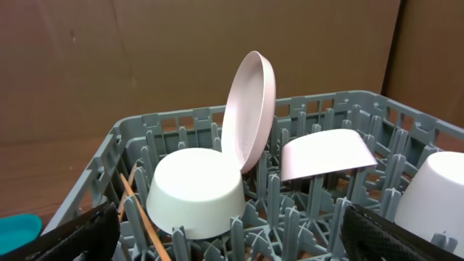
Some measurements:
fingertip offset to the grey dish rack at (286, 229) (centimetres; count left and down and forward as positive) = -5.4, 11.3, 9.6
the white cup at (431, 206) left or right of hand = right
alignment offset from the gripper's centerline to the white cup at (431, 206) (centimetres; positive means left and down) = -18.7, 8.5
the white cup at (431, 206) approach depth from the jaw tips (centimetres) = 9.7
